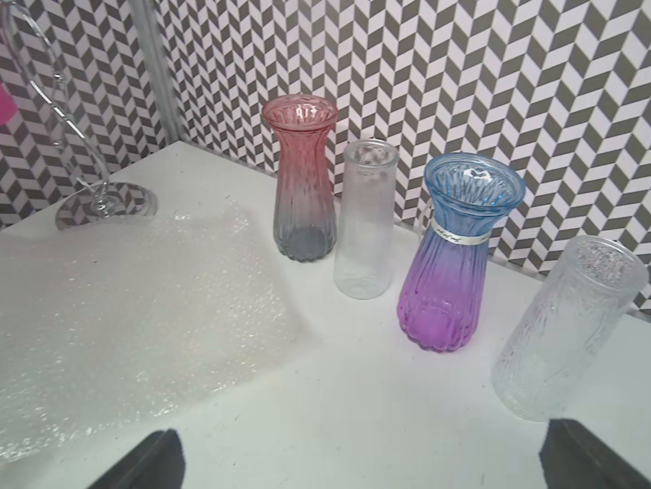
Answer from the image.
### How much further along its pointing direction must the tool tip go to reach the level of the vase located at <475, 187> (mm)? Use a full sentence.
The approach depth from the fingertips to the vase located at <475, 187> is about 303 millimetres.

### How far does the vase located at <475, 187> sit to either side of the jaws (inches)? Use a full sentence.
To line the gripper up with the vase located at <475, 187>, it needs to move 5.9 inches right.

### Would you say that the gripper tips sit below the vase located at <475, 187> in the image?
Yes.

